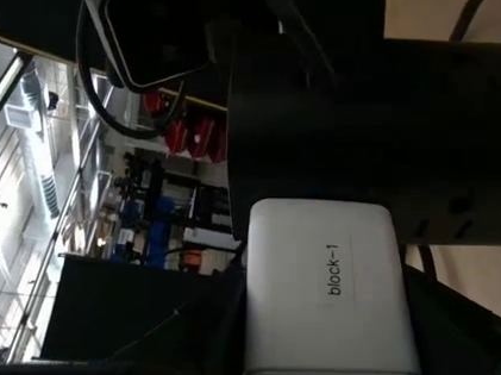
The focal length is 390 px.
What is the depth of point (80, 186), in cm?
484.3
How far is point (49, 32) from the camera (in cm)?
123.6
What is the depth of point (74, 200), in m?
4.801
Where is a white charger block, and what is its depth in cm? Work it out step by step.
Location: (329, 327)
Edges: (247, 297), (405, 299)
Size in the image = √((405 − 247)² + (299 − 297)²) = 158 px
Physical size ≈ 3.5 cm
Distance = focal length × physical size ÷ size in the image = 390 × 3.5 ÷ 158 = 8.6 cm
